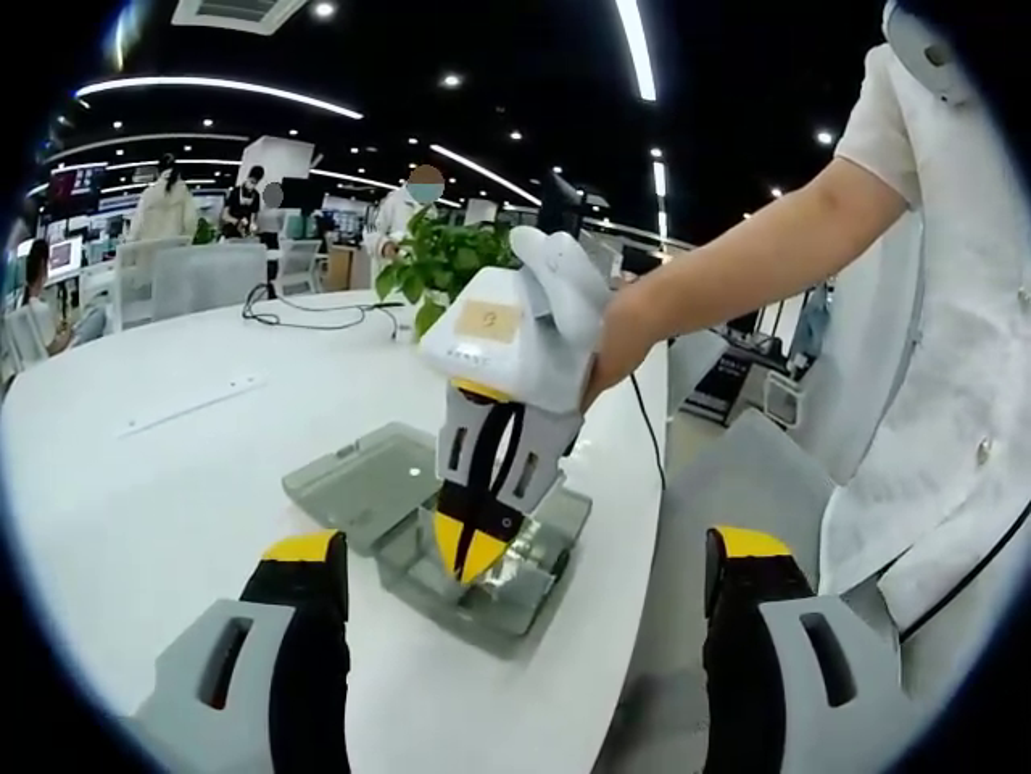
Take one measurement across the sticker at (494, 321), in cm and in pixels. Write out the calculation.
Real size ≈ 2.3 cm
Edges: (461, 315), (517, 326)
Apparent size = √((517 − 461)² + (326 − 315)²) = 57 px
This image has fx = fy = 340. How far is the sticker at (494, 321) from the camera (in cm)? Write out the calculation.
Distance = focal length × real size / apparent size = 340 × 2.3 / 57 = 13.7 cm
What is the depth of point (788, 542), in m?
0.18
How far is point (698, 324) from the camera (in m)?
0.21
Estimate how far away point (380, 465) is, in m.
0.30
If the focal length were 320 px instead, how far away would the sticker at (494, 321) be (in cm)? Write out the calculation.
Distance = focal length × real size / apparent size = 320 × 2.3 / 57 = 12.9 cm
